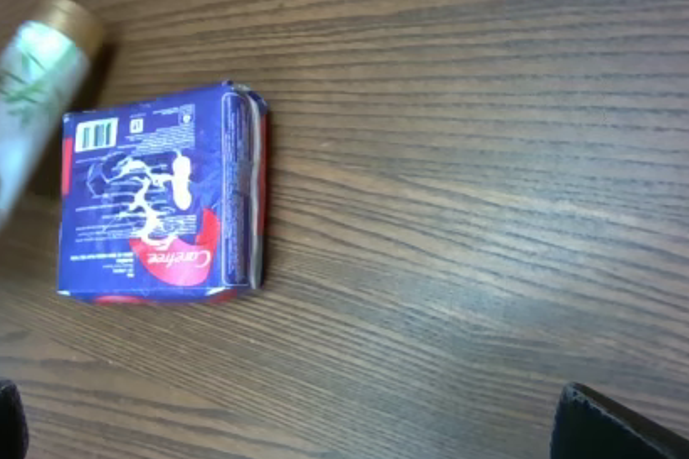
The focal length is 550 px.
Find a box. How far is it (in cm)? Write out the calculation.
Location: (162, 229)
Edge pixels: (160, 301), (165, 98)
Apparent span = √((165 - 160)² + (301 - 98)²) = 203 px
Physical span ≈ 11.7 cm
Depth = focal length · physical span / apparent span = 550 · 11.7 / 203 = 31.7 cm
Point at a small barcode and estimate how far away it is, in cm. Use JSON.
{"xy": [94, 133], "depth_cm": 33.6}
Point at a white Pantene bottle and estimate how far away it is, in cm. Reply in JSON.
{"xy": [0, 137], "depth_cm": 35.8}
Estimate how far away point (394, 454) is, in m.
0.298
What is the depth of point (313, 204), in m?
0.337
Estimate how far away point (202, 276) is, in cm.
29.3
